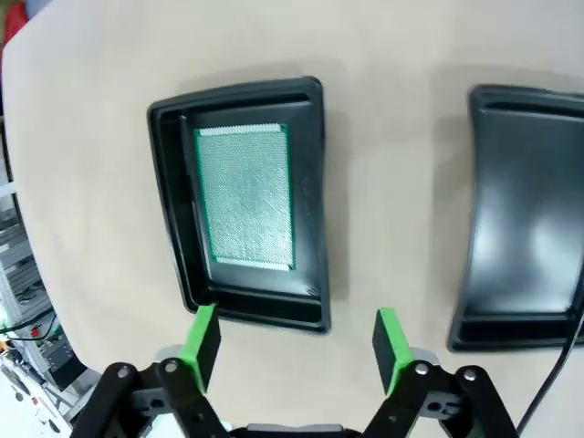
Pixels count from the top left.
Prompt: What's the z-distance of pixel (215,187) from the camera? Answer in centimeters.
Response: 26.6 centimeters.

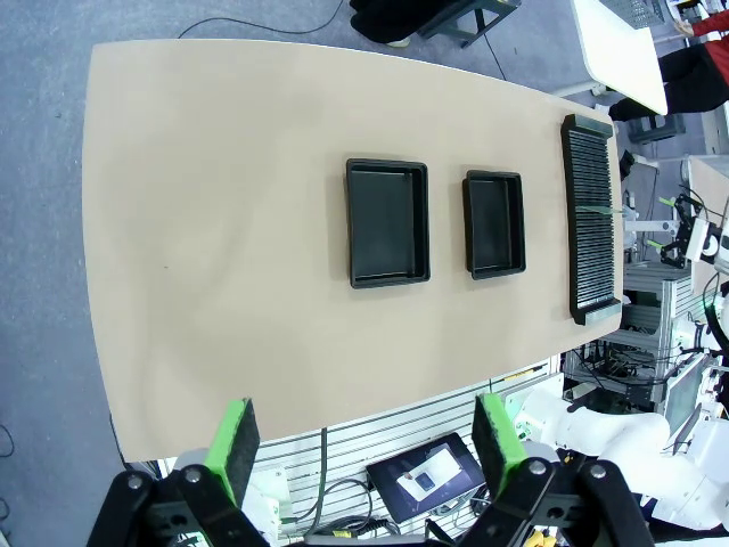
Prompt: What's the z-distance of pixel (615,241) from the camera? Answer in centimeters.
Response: 94.0 centimeters.

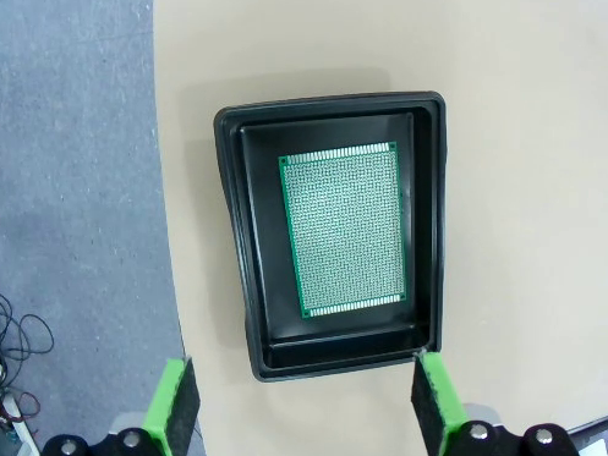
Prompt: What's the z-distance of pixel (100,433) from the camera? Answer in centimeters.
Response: 139.3 centimeters.

